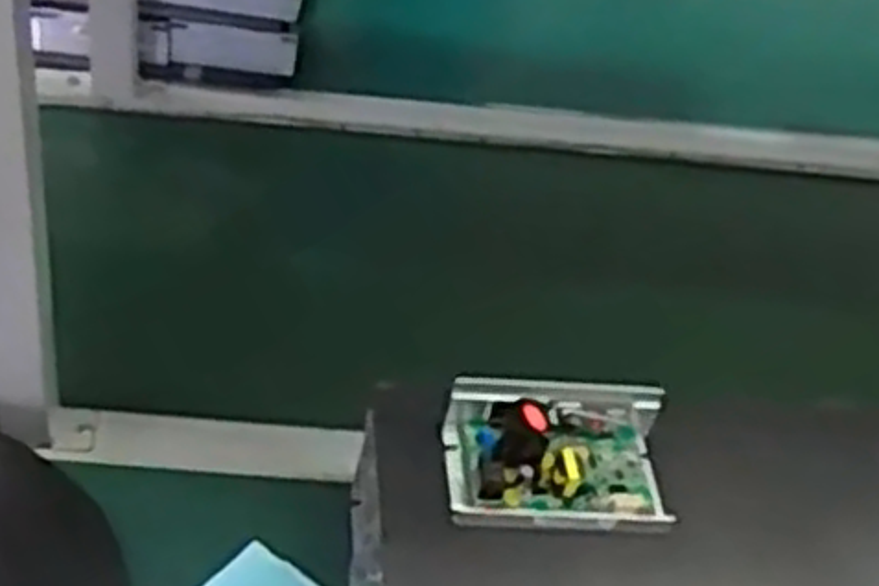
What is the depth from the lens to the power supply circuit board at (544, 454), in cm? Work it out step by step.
Edge pixels: (443, 448), (652, 460)
Real size across the view ~ 12.8 cm
Size in pixels = sqrt((652 - 443)**2 + (460 - 448)**2) = 209 px
Focal length ~ 1210 px
Distance = focal length * real size / size in pixels = 1210 * 12.8 / 209 = 74.1 cm
